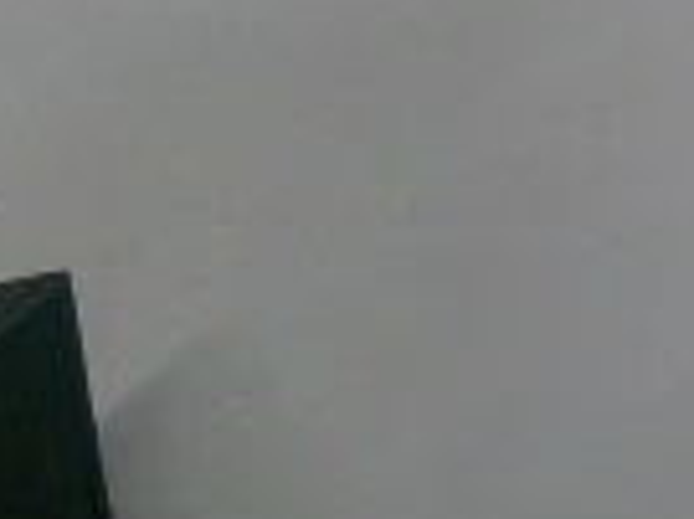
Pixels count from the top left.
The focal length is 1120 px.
1. is the camera less than 20cm away from the spot at <172, 501>
Yes
2. is the spot at <187, 490> further away than 5cm from cam
Yes
3. Give me the range from the camera to the spot at <413, 495>.
9.7cm
4. If I drew a straight line from the spot at <557, 459> to the spot at <681, 197>, how long would it be?
3.0cm
5. Quick one: depth of the spot at <557, 459>?
9.7cm
6. Give the depth of the spot at <557, 367> relative to the camera.
10.1cm
7. Which one is closer up, the spot at <17, 367> or the spot at <681, 197>?
The spot at <17, 367>
